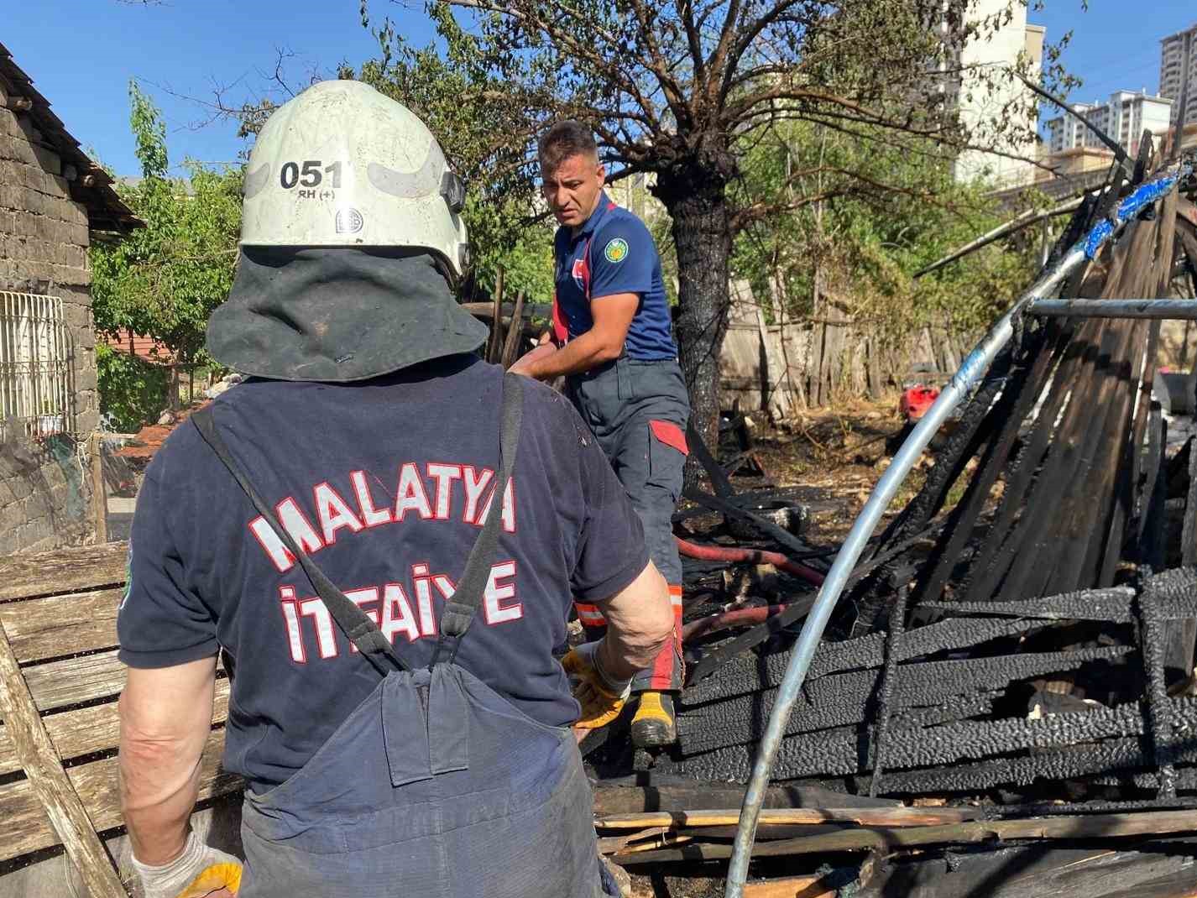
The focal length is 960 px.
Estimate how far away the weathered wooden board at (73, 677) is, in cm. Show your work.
Edges: (28, 690), (124, 670)
True span ≈ 27.6 cm
Span in the image = sqrt((124 - 28)^2 + (690 - 670)^2) = 98 px
Distance = focal length * true span / span in the image = 960 * 27.6 / 98 = 270.4 cm
